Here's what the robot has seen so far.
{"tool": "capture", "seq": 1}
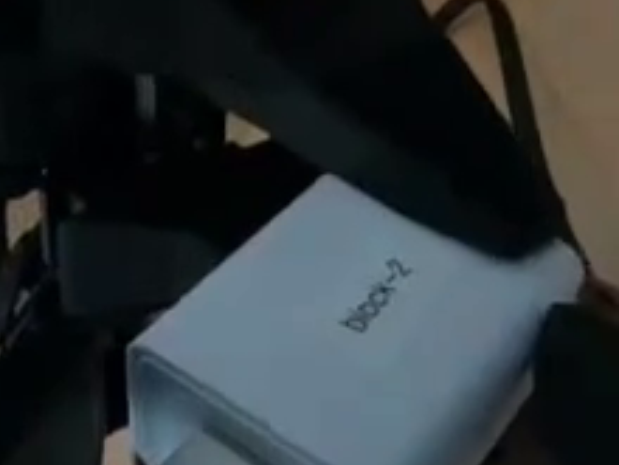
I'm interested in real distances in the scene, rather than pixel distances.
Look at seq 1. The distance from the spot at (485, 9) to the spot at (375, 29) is 10.3 inches.
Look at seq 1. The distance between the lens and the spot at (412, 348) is 4.3 inches.
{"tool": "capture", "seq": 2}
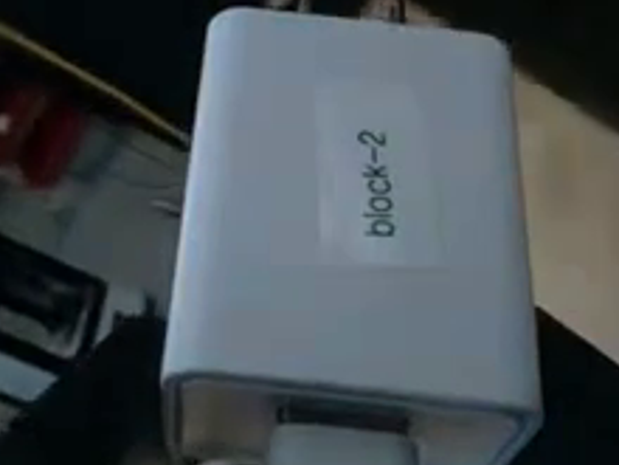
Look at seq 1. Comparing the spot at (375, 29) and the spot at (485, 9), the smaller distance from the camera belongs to the spot at (375, 29).
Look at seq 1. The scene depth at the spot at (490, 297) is 4.6 inches.
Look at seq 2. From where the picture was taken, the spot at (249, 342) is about 3.2 inches away.
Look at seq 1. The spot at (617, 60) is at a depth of 12.8 inches.
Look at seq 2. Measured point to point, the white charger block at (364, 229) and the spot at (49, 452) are 1.4 inches apart.
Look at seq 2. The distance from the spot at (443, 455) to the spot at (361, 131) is 1.3 inches.
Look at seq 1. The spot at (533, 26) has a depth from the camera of 14.2 inches.
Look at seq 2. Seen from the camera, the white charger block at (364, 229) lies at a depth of 3.5 inches.
